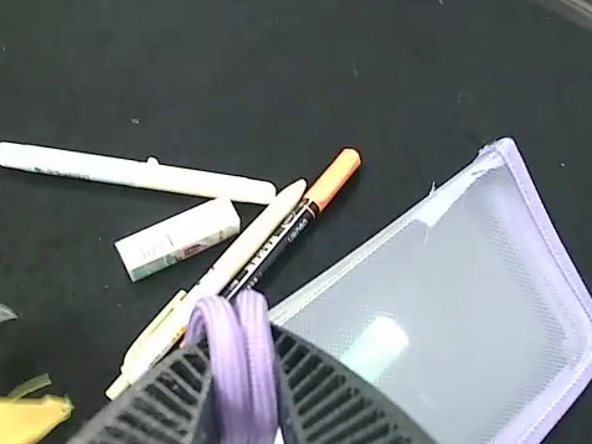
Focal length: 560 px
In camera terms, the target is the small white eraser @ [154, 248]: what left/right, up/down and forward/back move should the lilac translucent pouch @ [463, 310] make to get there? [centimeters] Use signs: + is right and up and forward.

[-15.3, 3.1, -1.7]

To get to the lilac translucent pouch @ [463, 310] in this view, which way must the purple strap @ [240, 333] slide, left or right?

right

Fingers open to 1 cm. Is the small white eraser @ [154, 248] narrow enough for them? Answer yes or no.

no

